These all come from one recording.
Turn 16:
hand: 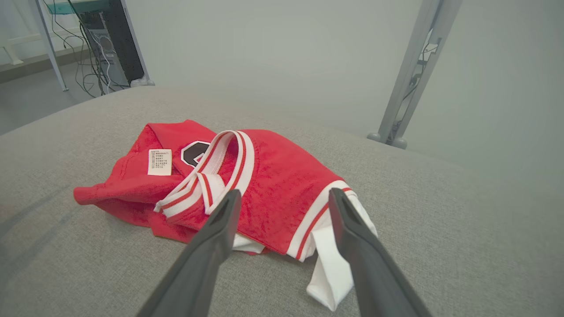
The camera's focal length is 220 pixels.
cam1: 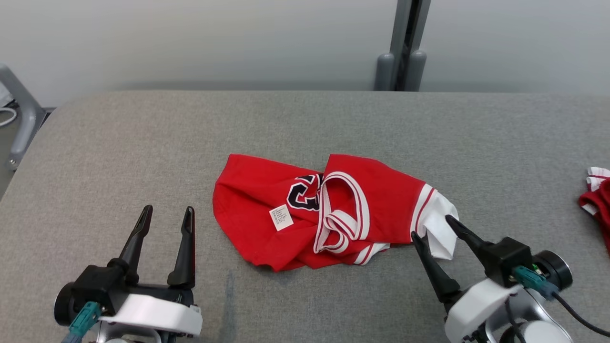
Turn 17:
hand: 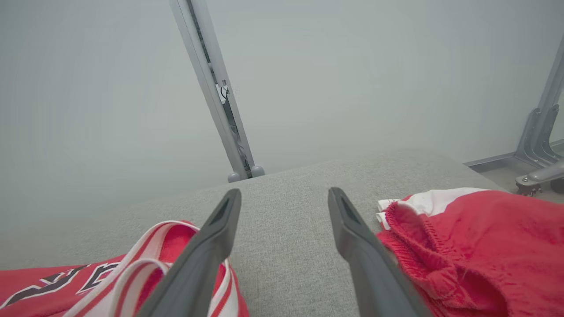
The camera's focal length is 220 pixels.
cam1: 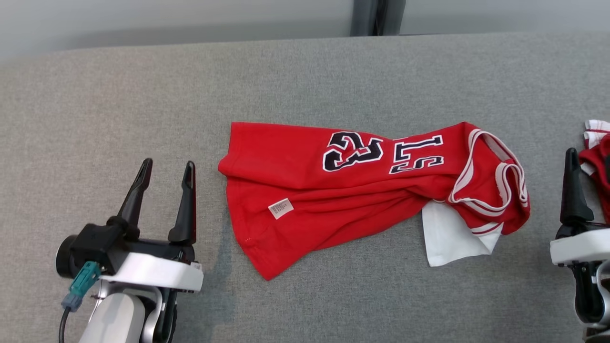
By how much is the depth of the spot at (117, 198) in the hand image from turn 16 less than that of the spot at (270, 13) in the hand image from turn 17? 30.0 centimetres.
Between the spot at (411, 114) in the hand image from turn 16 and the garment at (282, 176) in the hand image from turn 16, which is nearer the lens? The garment at (282, 176) in the hand image from turn 16.
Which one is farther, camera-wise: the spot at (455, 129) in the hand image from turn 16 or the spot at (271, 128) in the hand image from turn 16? The spot at (455, 129) in the hand image from turn 16.
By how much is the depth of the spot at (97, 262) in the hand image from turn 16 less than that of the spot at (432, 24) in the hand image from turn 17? 32.5 centimetres.
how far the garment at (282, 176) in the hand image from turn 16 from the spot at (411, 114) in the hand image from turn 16 56.1 centimetres.
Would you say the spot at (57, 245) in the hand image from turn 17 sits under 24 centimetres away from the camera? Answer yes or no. No.
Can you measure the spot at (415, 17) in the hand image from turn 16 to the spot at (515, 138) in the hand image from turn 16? 38.2 centimetres.
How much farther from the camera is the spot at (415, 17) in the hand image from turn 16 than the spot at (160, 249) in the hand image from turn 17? 30.7 centimetres.
